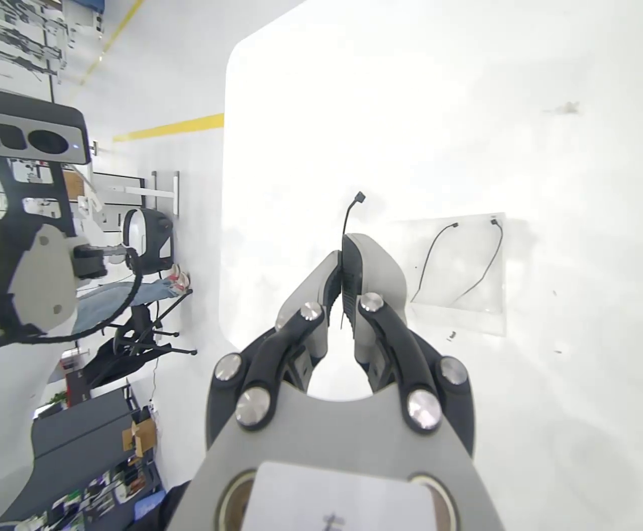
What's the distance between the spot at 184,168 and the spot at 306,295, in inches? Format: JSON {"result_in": 103.3}
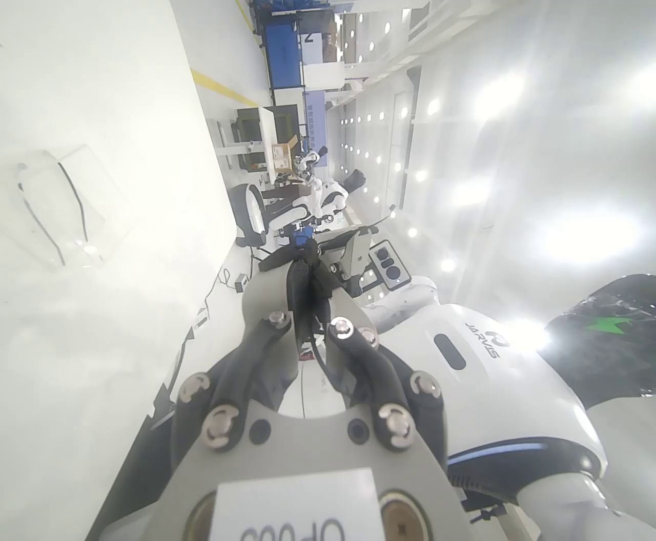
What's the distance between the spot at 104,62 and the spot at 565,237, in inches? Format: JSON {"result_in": 180.0}
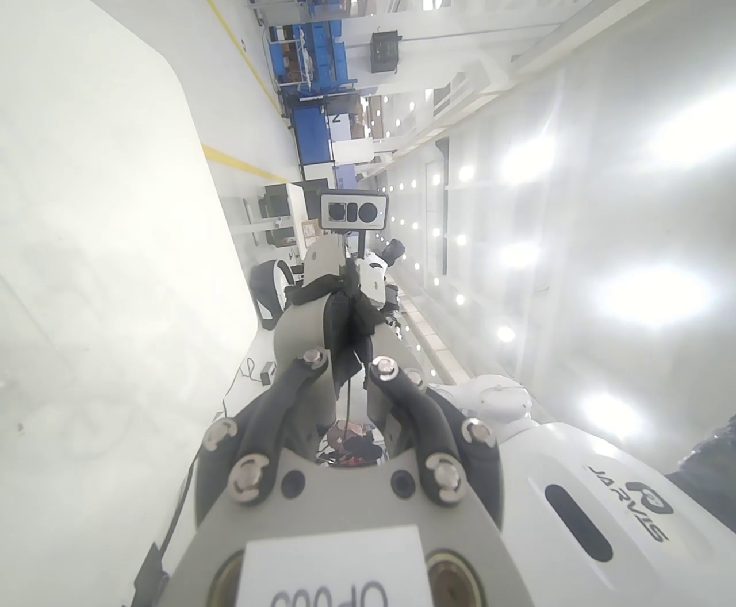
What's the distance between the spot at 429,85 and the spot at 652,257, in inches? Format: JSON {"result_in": 193.2}
